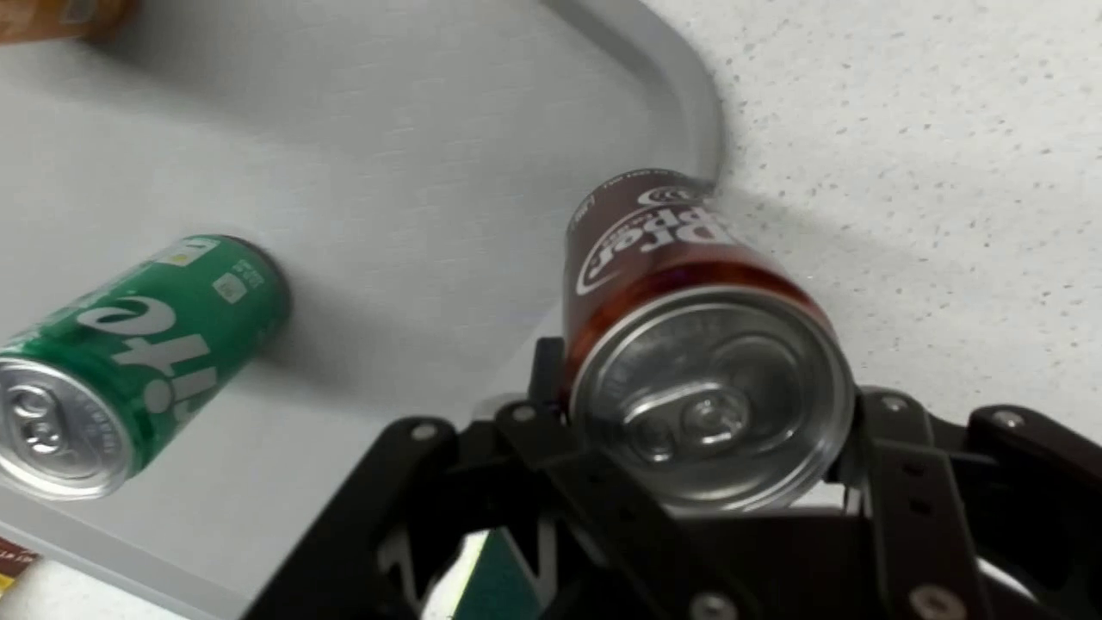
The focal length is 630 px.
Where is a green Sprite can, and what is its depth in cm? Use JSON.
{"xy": [116, 368], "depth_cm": 19.1}
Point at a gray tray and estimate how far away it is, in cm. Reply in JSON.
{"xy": [388, 136], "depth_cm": 25.0}
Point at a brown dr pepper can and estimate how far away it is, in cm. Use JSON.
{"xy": [709, 380], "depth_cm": 13.1}
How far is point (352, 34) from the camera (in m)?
0.233
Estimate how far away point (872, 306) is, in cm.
27.3
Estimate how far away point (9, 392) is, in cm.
18.6
